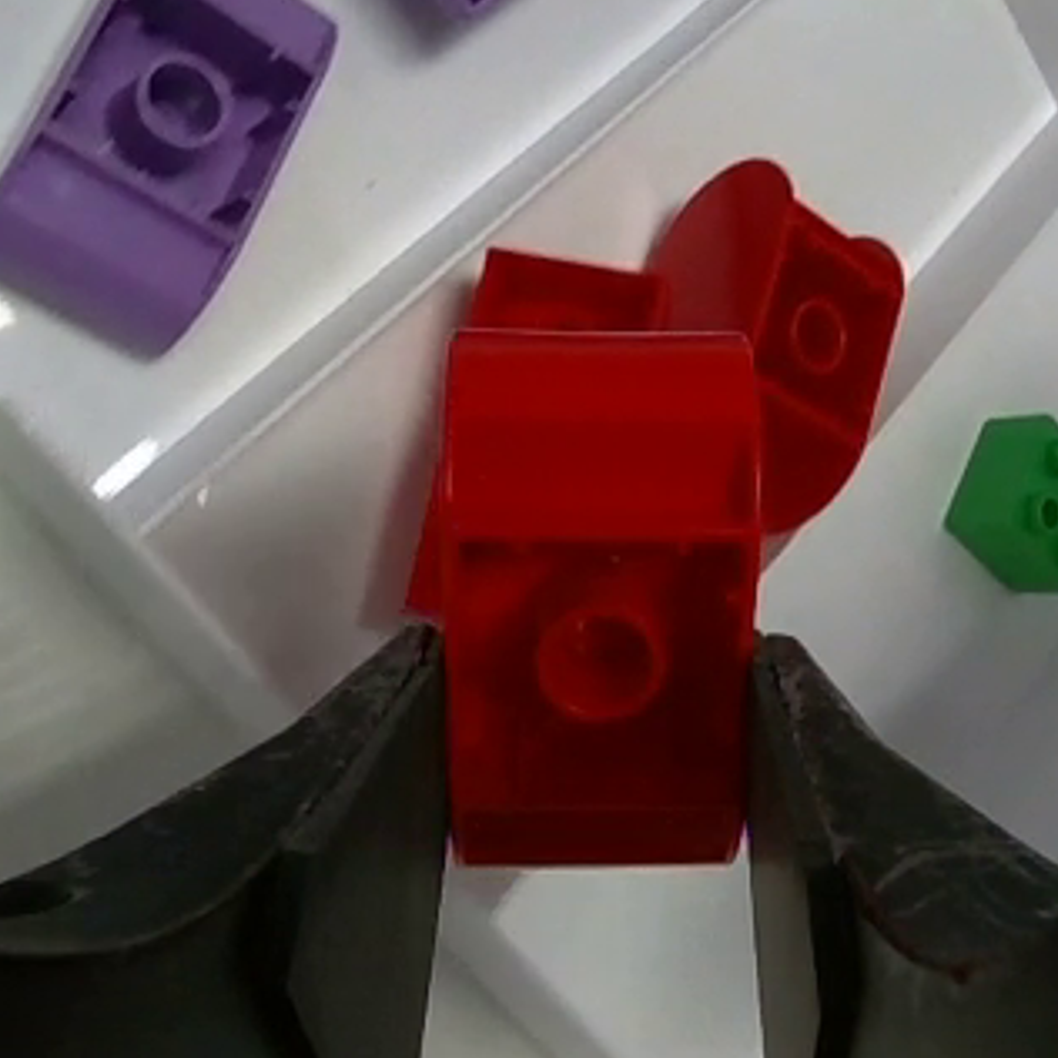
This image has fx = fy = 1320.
Quick check: is the red lego at (600, 453) less than 2 cm wide? Write 1 for yes and 0 for no. 0
Given the white tray at (945, 51), is the red lego at (600, 453) left or right of it in the image? Left.
With respect to the image's vertical axis, is the white tray at (945, 51) displaced down or up from the red lego at (600, 453)? Up.
With respect to the green lego at (1032, 500), where is the red lego at (600, 453) in depth from the camera: farther or closer? Closer.
If the red lego at (600, 453) is the reference, is the white tray at (945, 51) farther from the camera or closer? Farther.
Given that the red lego at (600, 453) won't move, must the green lego at (1032, 500) go left or right to reach it? Left.
